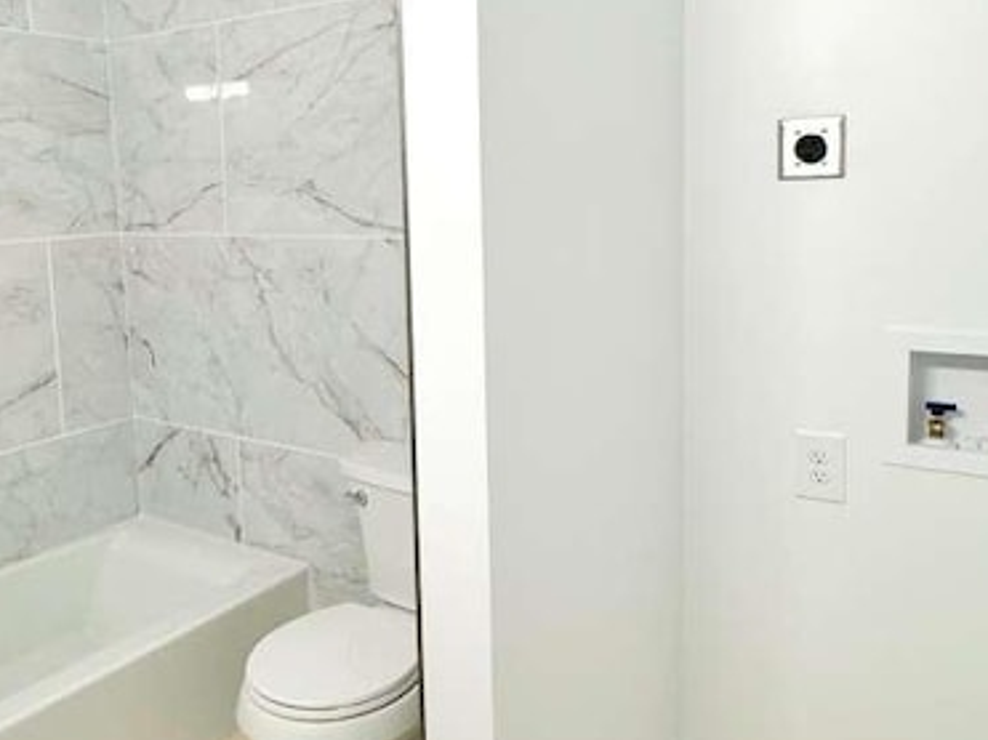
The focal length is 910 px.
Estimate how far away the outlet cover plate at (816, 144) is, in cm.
150.7
